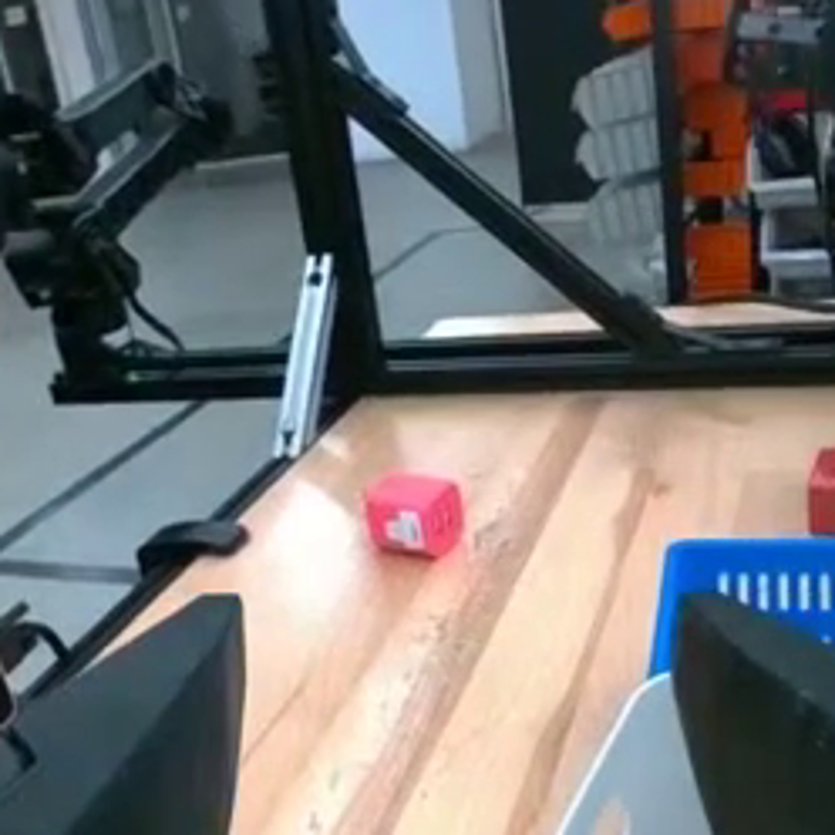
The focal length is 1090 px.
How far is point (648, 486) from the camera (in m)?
0.57
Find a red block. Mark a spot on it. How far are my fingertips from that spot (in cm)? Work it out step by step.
Where the fingertips would meet: pixel (456, 636), depth ~ 10.9 cm
Red block: pixel (409, 506), depth ~ 53.6 cm
Forward = object depth - fingertip depth = 53.6 - 10.9 = 42.7 cm
Right of the fingertips ~ 1.8 cm
Down from the fingertips ~ 0.9 cm
Total distance = sqrt(forward**2 + right**2 + down**2) = sqrt(42.7**2 + 1.8**2 + 0.9**2) = 42.7 cm
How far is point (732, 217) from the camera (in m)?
2.52
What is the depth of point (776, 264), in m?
2.37
